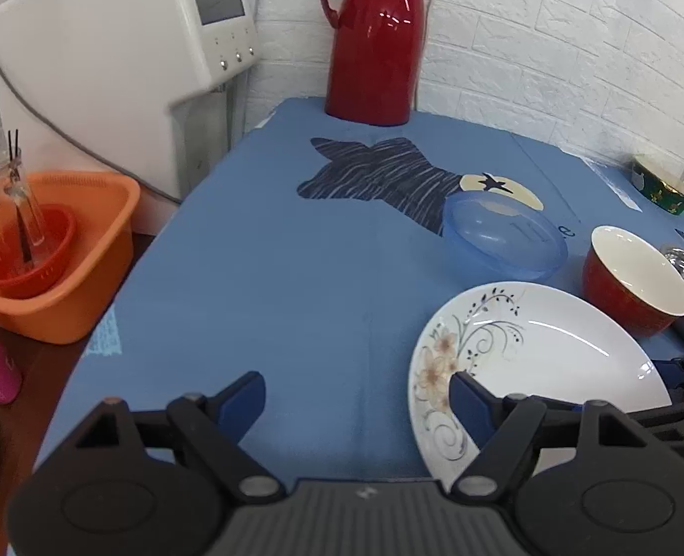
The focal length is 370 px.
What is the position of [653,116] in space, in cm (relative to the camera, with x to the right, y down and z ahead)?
(63.0, -34.3, 50.6)

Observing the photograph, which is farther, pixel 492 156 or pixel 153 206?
pixel 153 206

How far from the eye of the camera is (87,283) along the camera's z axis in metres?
0.358

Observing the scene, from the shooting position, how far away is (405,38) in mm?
448

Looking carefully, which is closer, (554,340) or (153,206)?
(554,340)

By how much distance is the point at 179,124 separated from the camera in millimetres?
456

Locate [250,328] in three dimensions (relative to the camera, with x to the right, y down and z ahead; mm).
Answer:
(-56, 30, 219)

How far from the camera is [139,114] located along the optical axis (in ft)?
1.358

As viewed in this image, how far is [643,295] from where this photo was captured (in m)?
0.254

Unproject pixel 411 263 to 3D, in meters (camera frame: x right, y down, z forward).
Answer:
(0.053, -0.011, 0.279)

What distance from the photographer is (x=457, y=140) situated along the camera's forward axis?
0.507 metres

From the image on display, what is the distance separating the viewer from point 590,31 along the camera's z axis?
0.440 metres

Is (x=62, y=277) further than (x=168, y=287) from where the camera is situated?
Yes

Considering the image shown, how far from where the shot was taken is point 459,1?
46.3 cm

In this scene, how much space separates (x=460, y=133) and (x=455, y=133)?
0.010 meters

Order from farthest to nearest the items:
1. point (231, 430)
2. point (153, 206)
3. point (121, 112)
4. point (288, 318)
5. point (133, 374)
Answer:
point (153, 206)
point (121, 112)
point (288, 318)
point (133, 374)
point (231, 430)

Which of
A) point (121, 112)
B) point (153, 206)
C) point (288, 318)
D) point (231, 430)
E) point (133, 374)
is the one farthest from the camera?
point (153, 206)

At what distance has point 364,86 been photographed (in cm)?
48.4

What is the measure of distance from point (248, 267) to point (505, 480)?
22.8 cm

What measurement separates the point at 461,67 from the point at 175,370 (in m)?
0.619

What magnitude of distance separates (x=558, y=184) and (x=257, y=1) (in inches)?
22.22

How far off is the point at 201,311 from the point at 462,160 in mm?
378

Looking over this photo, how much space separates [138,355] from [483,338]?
7.98 inches
